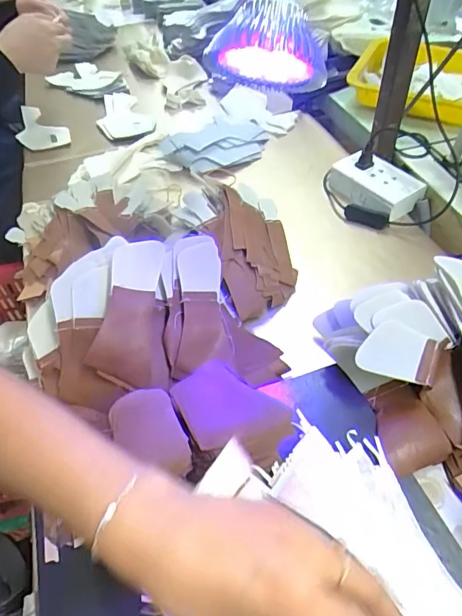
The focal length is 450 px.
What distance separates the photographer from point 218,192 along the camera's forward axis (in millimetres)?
612

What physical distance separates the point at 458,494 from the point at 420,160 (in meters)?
0.490

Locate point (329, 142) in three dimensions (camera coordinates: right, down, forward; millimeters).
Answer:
(166, -280, 765)

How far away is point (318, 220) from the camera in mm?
649

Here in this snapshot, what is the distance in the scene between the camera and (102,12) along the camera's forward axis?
1429 mm

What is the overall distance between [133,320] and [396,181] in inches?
16.93

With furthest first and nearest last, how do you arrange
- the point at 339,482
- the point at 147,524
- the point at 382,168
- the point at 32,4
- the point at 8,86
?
the point at 8,86
the point at 32,4
the point at 382,168
the point at 339,482
the point at 147,524

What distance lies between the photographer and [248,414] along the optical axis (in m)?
0.357

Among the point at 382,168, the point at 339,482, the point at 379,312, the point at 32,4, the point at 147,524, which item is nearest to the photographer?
the point at 147,524

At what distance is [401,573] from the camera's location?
310mm

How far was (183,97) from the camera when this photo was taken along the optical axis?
90.7 centimetres

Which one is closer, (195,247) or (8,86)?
(195,247)

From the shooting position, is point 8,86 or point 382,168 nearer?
point 382,168

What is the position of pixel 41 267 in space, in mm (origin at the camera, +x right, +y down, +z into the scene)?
(-237, -51, 567)

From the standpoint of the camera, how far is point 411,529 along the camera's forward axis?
330 mm

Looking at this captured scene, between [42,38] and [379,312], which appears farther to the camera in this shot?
[42,38]

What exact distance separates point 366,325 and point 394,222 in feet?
0.906

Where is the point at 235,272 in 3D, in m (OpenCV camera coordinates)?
(0.005, -0.041, 0.525)

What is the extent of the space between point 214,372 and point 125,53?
0.972 meters

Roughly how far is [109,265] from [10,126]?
1.871 feet

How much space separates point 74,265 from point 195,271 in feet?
0.406

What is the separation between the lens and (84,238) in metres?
0.579

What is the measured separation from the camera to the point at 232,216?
1.882 feet
